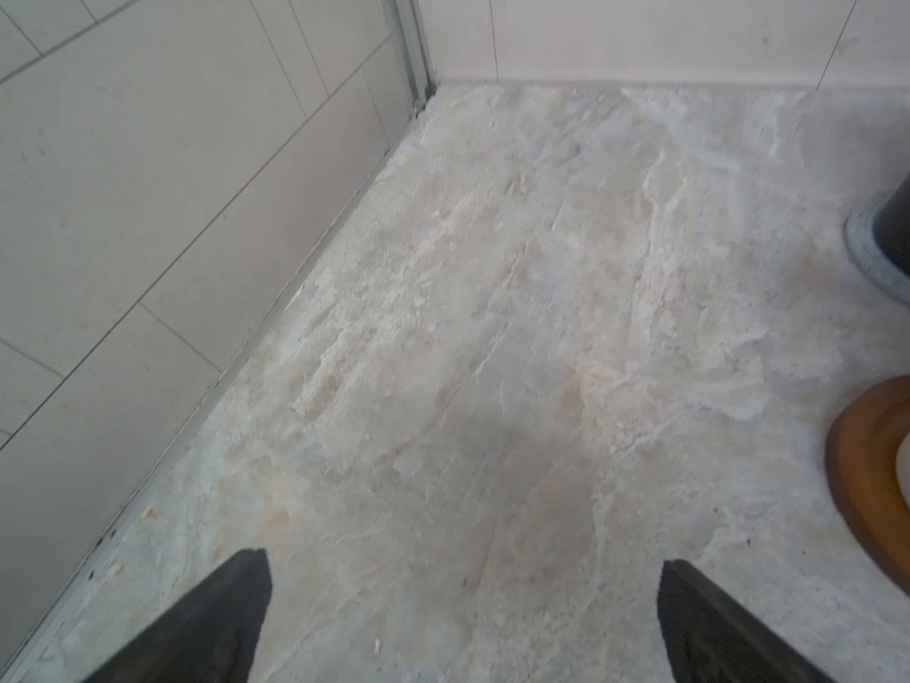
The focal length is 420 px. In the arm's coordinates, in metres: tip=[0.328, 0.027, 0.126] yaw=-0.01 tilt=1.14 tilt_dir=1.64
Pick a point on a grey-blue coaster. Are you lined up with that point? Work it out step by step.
Grey-blue coaster: at (904, 279)
Spot straight below the gripper: (510, 632)
Gap right in the image ≈ 0.238 m
Gap up in the image ≈ 0.150 m
Image right, in the arm's axes = (cos(yaw), sin(yaw)) = (cos(-0.01), sin(-0.01)) = (1.000, -0.010)
Image up, in the arm's axes = (-sin(yaw), cos(yaw)) = (0.010, 1.000)
Move = gap right × image right + gap up × image up = 0.238 × (1.000, -0.010) + 0.150 × (0.010, 1.000) = (0.239, 0.148) m
New position = tip + move = (0.328, 0.027) + (0.239, 0.148) = (0.567, 0.175) m
Length of the move = √(0.239² + 0.148²) = 0.281 m
Lined up (within 0.02 m)? 0.281 ≥ 0.02, so no
